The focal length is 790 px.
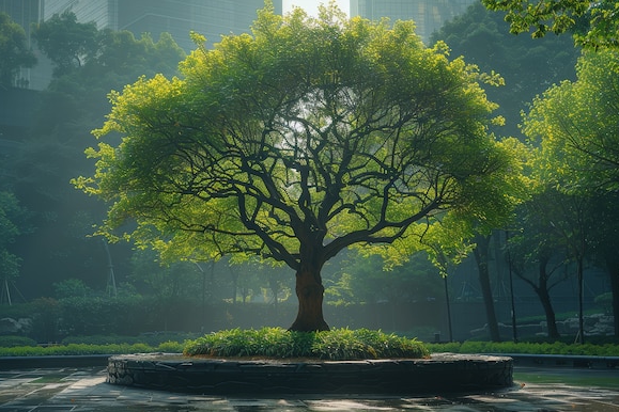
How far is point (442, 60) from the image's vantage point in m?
22.5

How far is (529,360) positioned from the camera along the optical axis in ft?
106

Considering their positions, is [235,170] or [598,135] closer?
[235,170]

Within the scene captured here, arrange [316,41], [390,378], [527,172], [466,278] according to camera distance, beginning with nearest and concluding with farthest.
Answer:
[390,378]
[316,41]
[527,172]
[466,278]

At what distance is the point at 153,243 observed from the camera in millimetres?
26044

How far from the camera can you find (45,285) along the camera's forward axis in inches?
2956

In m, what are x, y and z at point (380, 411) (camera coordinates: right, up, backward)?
(1.19, -3.48, -13.40)

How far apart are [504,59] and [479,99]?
145ft

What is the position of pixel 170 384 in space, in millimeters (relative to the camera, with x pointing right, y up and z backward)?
(-3150, -4059, -17948)

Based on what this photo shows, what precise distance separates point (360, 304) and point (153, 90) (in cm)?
4994

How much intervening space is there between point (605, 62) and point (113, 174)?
20261mm

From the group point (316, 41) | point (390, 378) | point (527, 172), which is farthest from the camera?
point (527, 172)

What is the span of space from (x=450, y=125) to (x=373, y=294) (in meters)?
46.6

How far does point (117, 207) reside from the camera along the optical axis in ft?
76.5

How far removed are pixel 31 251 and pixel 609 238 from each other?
55044 mm

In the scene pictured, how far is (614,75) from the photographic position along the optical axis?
31.5 meters

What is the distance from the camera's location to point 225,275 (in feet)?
245

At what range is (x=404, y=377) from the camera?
57.7ft

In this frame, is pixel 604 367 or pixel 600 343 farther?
pixel 600 343

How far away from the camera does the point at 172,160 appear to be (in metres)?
22.5

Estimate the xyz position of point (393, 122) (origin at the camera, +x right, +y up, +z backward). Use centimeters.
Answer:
(255, 254, -2402)

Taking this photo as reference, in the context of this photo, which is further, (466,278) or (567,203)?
(466,278)

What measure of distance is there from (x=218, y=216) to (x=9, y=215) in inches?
1985
